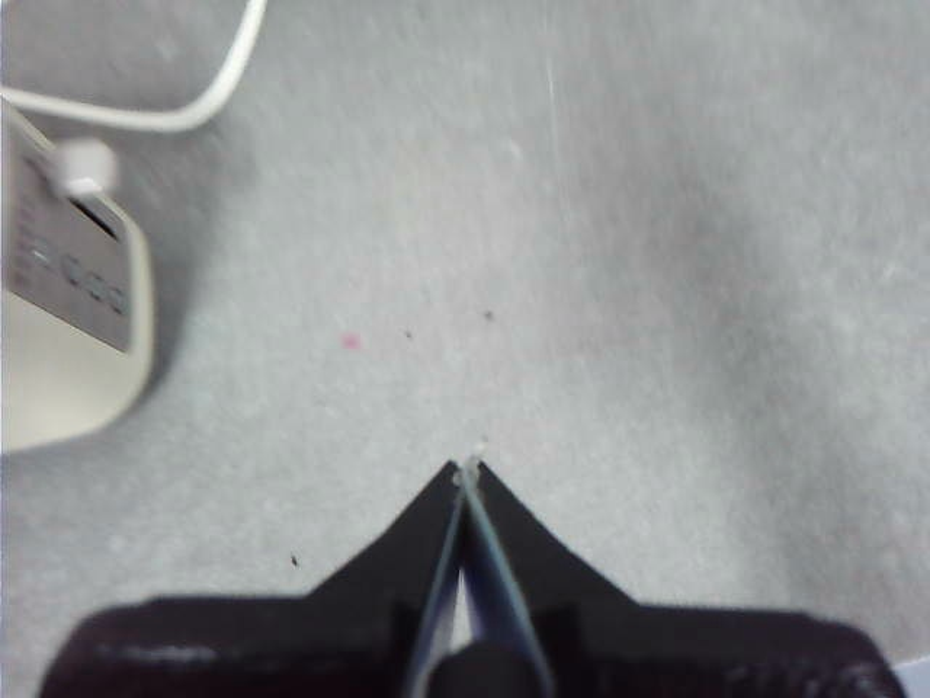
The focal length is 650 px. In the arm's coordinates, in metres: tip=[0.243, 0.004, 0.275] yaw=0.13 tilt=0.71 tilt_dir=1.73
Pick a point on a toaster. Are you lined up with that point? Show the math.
Toaster: pixel (66, 336)
Where the gripper would land, going straight down: (485, 541)
Error right in the image ~ -0.193 m
Error up in the image ~ 0.084 m
Image right, in the arm's axes = (cos(yaw), sin(yaw)) = (cos(0.13), sin(0.13)) = (0.992, 0.130)
Image up, in the arm's axes = (-sin(yaw), cos(yaw)) = (-0.130, 0.992)
Move = error right * image right + error up * image up = -0.193 * (0.992, 0.130) + 0.084 * (-0.130, 0.992) = (-0.202, 0.058) m
Goal = tip + move = (0.243, 0.004) + (-0.202, 0.058) = (0.041, 0.062) m
Length of the move = sqrt((-0.202)**2 + 0.058**2) = 0.210 m
Lined up (within 0.02 m)? 0.210 >= 0.02, so no
